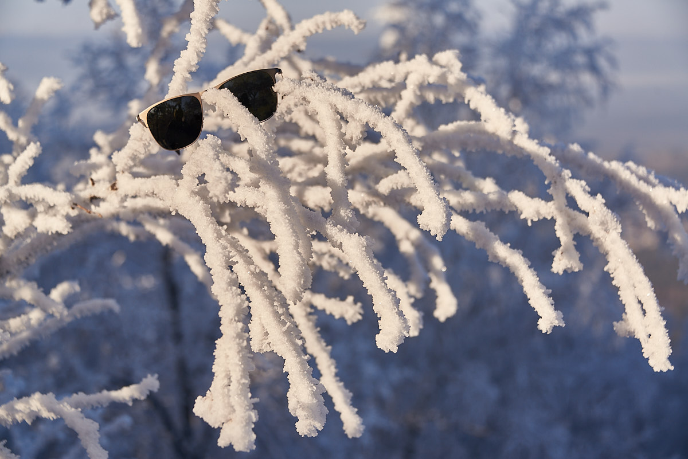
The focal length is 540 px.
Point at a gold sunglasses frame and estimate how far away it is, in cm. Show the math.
Location: (198, 96)
Endpoints: (145, 126), (281, 70)
Span in pixels = √((281 - 145)² + (126 - 70)²) = 147 px
True span ≈ 13.2 cm
Depth = focal length · true span / span in pixels = 540 · 13.2 / 147 = 48.5 cm
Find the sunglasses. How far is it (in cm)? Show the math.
Location: (188, 109)
Endpoints: (148, 129), (281, 73)
Span in pixels = √((281 - 148)² + (129 - 73)²) = 144 px
True span ≈ 13.3 cm
Depth = focal length · true span / span in pixels = 540 · 13.3 / 144 = 49.9 cm
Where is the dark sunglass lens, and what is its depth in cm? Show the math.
Location: (254, 93)
Endpoints: (234, 77), (275, 110)
Span in pixels = √((275 - 234)² + (110 - 77)²) = 53 px
True span ≈ 4.9 cm
Depth = focal length · true span / span in pixels = 540 · 4.9 / 53 = 49.9 cm
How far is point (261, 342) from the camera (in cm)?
42.4
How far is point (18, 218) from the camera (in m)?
0.56
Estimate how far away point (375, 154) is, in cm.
57.2
